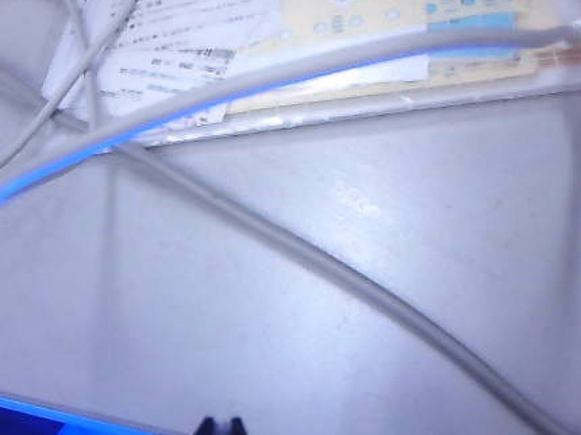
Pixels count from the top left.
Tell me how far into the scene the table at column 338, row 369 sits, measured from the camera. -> 0.168m
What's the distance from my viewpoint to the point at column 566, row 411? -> 0.152m
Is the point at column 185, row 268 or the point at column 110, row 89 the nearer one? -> The point at column 185, row 268
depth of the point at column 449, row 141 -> 0.196m
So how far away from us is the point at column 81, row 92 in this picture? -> 0.233m
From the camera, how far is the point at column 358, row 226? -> 0.188m
